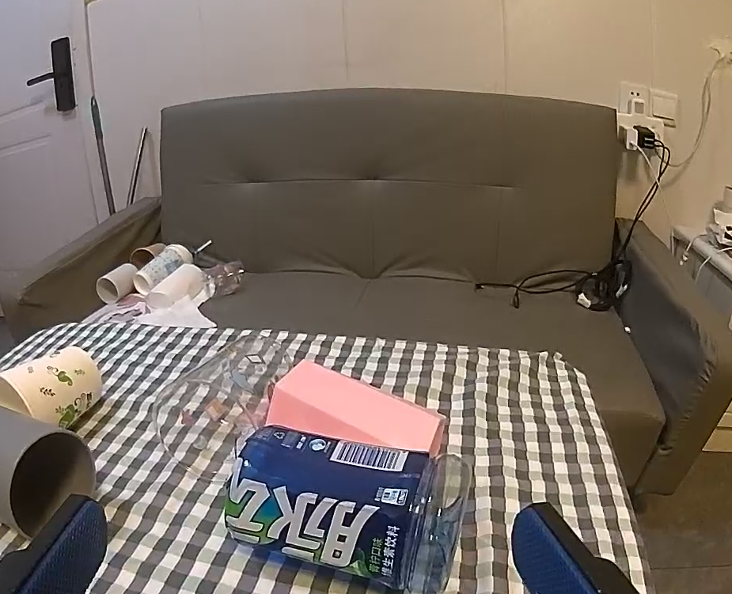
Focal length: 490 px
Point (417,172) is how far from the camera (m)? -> 1.104 meters
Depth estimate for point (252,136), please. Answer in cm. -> 116.2 centimeters
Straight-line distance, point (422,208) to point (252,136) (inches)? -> 18.1 inches
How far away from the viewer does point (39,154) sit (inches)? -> 54.3 inches
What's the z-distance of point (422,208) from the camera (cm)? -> 111.7 centimeters
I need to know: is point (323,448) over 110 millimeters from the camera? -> Yes
